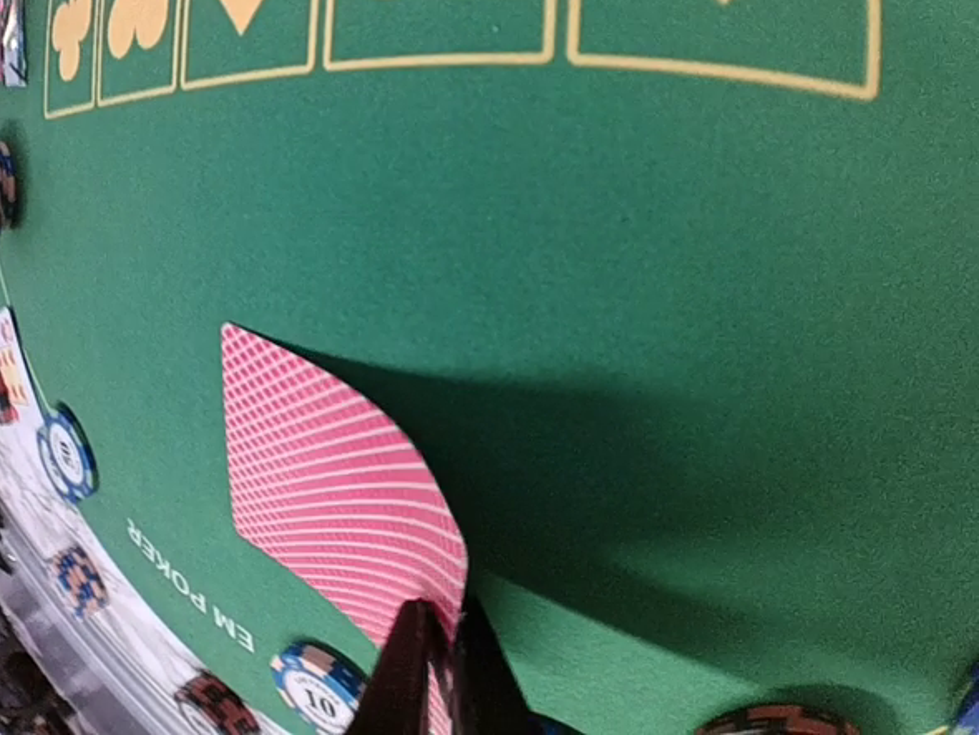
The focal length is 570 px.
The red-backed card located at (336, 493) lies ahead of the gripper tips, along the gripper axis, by 28 mm.
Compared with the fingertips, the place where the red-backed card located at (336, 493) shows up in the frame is higher.
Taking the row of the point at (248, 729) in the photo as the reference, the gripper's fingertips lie above it.
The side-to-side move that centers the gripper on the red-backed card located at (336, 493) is 22 mm left.
